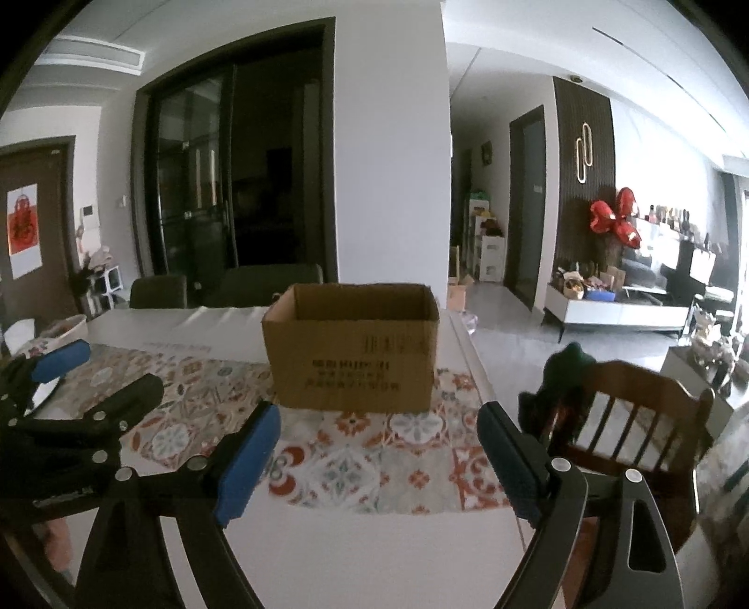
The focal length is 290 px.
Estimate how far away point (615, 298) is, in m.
1.853
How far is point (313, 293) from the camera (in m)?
0.487
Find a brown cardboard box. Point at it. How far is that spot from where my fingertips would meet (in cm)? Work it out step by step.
Where the fingertips would meet: pixel (381, 402), depth ≈ 12.9 cm
Brown cardboard box: pixel (344, 347), depth ≈ 36.4 cm
Ahead = object depth - fingertip depth = 36.4 - 12.9 = 23.5 cm
Right of the fingertips ≈ -4.5 cm
Down from the fingertips ≈ -0.5 cm
Distance = sqrt(ahead^2 + right^2 + down^2) = sqrt(23.5^2 + (-4.5)^2 + (-0.5)^2) = 23.9 cm
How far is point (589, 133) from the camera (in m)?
1.547
